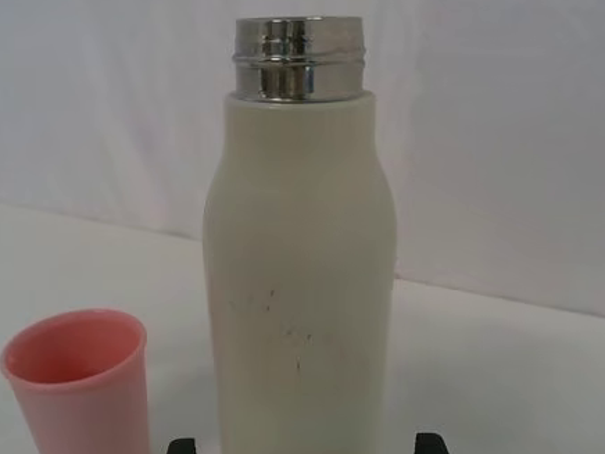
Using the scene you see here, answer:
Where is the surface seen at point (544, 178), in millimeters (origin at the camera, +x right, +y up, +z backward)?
(182, 36, -421)

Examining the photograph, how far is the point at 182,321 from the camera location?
0.439m

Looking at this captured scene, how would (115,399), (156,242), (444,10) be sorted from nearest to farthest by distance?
(115,399) < (444,10) < (156,242)

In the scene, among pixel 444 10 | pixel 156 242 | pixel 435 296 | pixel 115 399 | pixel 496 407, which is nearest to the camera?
pixel 115 399

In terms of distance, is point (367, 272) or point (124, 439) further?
point (124, 439)

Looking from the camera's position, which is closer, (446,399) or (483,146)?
(446,399)

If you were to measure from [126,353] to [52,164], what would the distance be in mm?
432

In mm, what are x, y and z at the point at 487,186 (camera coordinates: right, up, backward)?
(146, 31, -442)

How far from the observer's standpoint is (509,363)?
0.384 metres

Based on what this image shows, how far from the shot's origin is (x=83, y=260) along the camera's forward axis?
55.0 cm

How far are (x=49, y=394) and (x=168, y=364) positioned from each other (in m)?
0.158

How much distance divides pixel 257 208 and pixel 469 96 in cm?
31.0

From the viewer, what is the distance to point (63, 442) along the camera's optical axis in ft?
0.791

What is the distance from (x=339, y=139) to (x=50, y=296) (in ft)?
1.326

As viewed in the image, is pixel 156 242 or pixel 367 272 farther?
pixel 156 242

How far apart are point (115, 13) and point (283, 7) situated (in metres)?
0.175

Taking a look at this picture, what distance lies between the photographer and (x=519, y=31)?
0.395 metres

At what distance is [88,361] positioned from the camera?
29.0 cm

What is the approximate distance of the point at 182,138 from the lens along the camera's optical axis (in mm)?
548

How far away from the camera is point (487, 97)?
418 millimetres

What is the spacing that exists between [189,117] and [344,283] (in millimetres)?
405

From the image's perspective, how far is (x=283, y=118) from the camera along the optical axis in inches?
6.19

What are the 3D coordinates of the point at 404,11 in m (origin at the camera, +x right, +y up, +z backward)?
(0.075, 0.159, -0.422)
